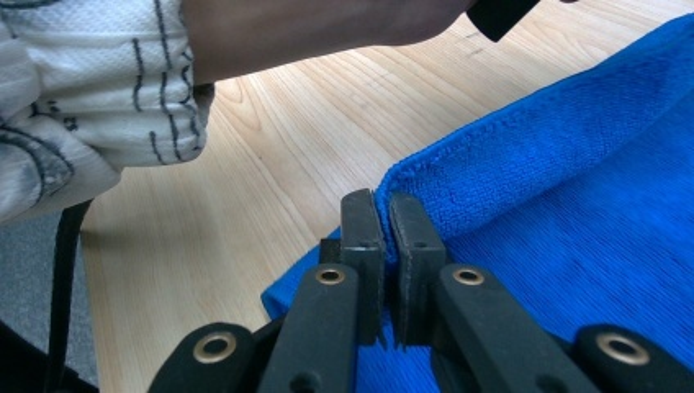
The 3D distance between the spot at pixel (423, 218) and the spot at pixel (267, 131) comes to 19 centimetres.
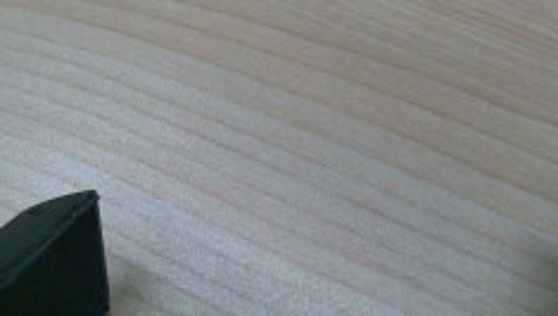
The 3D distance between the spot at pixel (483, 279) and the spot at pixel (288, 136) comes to 5 centimetres.
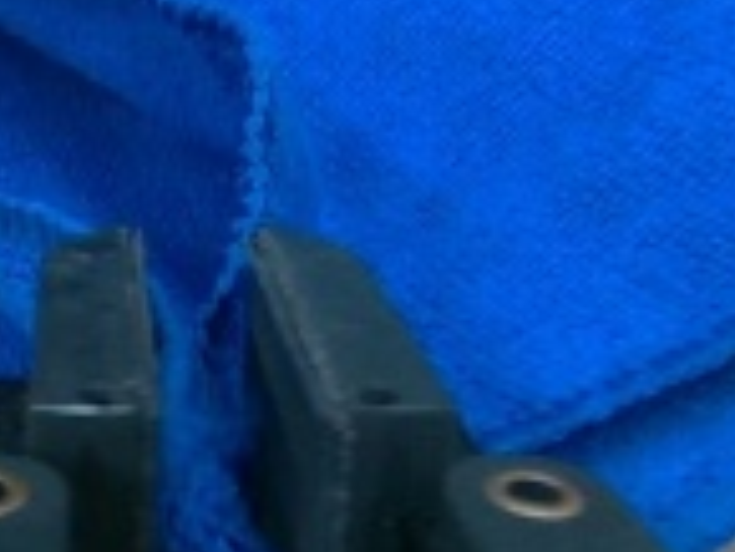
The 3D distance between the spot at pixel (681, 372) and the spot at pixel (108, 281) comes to 6 centimetres.
